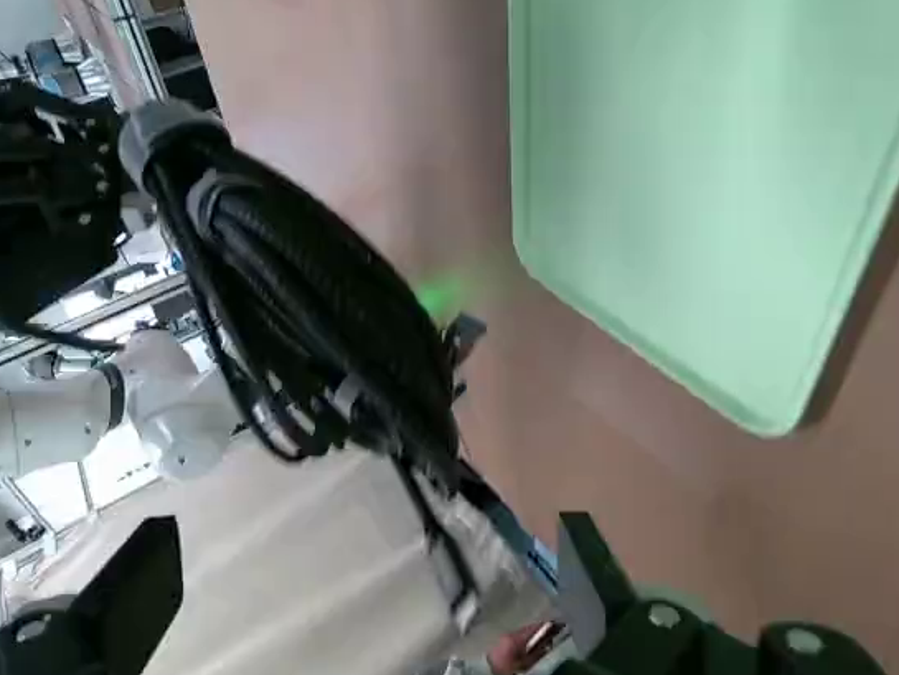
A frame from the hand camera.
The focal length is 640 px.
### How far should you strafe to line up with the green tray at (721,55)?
17.1 cm right

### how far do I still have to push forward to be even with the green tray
Roughly 19.7 cm

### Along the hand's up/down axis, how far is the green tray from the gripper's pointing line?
15.8 cm up

